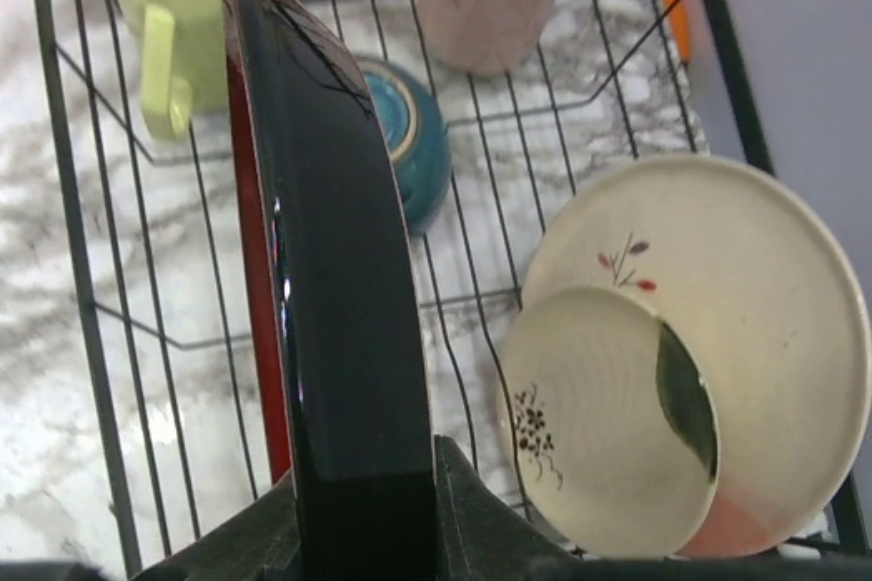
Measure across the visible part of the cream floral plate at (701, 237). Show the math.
Actual size ≈ 19.1 cm
Edge pixels: (614, 169), (826, 500)
Apparent size = √((826 - 614)² + (500 - 169)²) = 393 px
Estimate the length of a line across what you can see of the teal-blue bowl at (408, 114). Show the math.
Actual size ≈ 8.4 cm
Edge pixels: (393, 66), (437, 212)
Apparent size = √((437 - 393)² + (212 - 66)²) = 152 px
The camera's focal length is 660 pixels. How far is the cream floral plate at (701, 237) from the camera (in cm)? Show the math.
Depth = focal length × actual size / apparent size = 660 × 19.1 / 393 = 32.1 cm
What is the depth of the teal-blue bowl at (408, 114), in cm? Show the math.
Depth = focal length × actual size / apparent size = 660 × 8.4 / 152 = 36.5 cm
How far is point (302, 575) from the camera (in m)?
0.093
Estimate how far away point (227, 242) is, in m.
0.418
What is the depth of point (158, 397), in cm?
40.0
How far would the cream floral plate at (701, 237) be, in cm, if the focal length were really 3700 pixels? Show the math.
Depth = focal length × actual size / apparent size = 3700 × 19.1 / 393 = 179.8 cm
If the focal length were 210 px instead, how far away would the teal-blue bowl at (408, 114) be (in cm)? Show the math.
Depth = focal length × actual size / apparent size = 210 × 8.4 / 152 = 11.6 cm
